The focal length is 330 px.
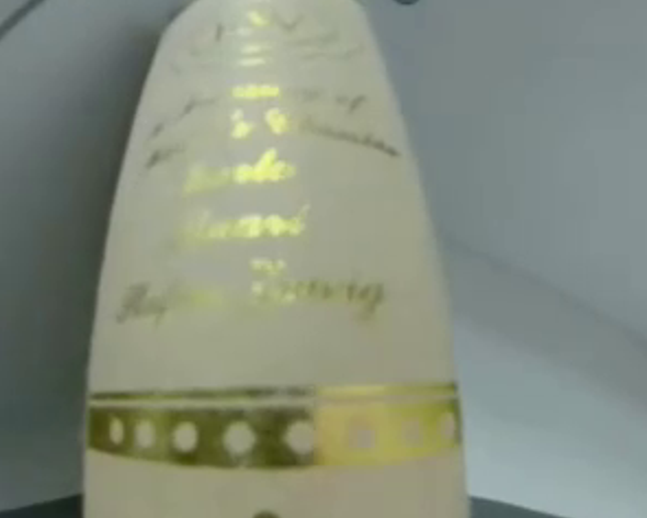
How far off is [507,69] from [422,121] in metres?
0.06

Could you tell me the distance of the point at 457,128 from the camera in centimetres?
18.8

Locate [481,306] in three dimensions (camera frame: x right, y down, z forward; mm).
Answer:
(126, 34, 252)

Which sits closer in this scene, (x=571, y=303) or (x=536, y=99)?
(x=536, y=99)

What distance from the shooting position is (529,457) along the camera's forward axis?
8.00 inches

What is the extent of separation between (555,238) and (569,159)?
2.71 inches

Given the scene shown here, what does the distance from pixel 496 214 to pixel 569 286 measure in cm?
9.3

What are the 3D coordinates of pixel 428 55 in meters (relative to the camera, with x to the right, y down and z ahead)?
(0.054, -0.103, 0.159)

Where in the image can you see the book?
(275,422)

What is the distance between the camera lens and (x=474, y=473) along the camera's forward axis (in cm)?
20.1

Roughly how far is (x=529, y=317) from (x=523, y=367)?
1.62 inches

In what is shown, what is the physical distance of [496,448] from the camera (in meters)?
0.21

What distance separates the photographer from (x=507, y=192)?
0.677ft

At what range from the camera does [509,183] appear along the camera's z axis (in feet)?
0.66

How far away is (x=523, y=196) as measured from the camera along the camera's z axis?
0.20 meters

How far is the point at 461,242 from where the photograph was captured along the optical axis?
0.871 feet
